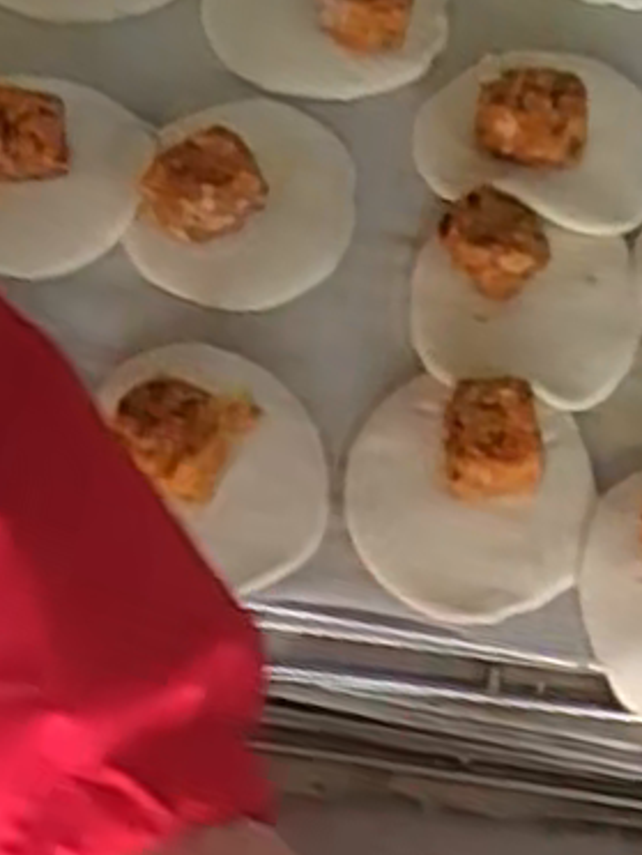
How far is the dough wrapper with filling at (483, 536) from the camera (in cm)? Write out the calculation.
Endpoints: (342, 497), (595, 497)
True size ≈ 9.0 cm
Size in the image = 595 - 342 = 253 px
Focal length ≈ 1530 px
Depth = focal length × true size / size in the image = 1530 × 9.0 / 253 = 54.4 cm
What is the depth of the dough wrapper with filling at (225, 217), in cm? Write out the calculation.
Endpoints: (130, 222), (355, 222)
True size ≈ 8.7 cm
Size in the image = 355 - 130 = 225 px
Depth = focal length × true size / size in the image = 1530 × 8.7 / 225 = 59.2 cm
